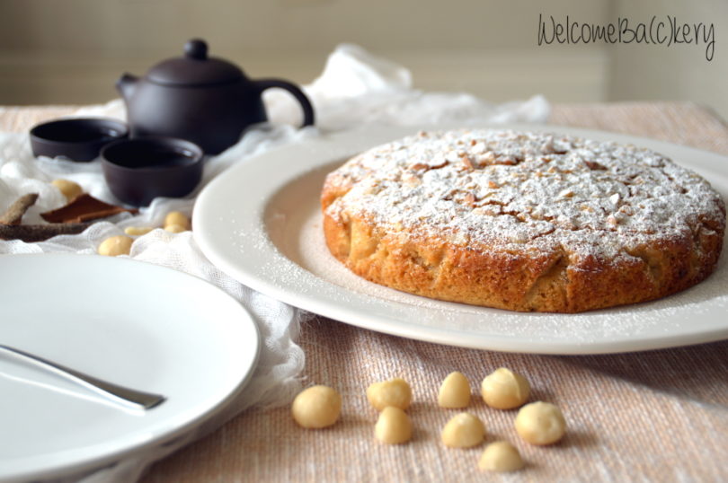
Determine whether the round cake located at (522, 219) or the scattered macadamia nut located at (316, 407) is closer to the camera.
The scattered macadamia nut
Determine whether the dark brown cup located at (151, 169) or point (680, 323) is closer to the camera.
Point (680, 323)
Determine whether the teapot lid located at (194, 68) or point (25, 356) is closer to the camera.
Point (25, 356)
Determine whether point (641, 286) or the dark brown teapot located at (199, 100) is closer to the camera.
Point (641, 286)
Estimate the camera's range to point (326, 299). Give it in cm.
54.9 cm
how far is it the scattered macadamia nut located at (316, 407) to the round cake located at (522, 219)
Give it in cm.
15.6 cm
